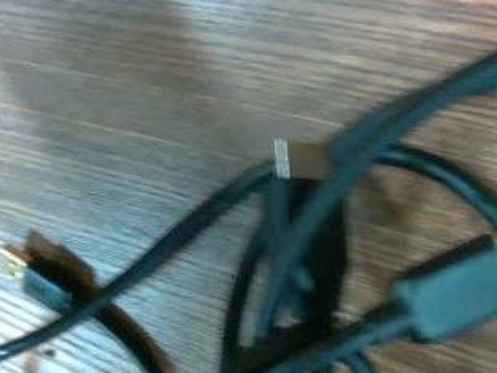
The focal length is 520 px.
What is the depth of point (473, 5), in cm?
11.3
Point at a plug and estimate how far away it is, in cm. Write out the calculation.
Pixel: (467, 286)
Endpoints: (451, 249), (484, 321)
Span in pixels = √((484 − 451)² + (321 − 249)²) = 79 px
Actual span ≈ 1.6 cm
Depth = focal length × actual span / span in pixels = 520 × 1.6 / 79 = 10.5 cm
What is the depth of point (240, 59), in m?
0.137
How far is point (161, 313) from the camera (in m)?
0.174
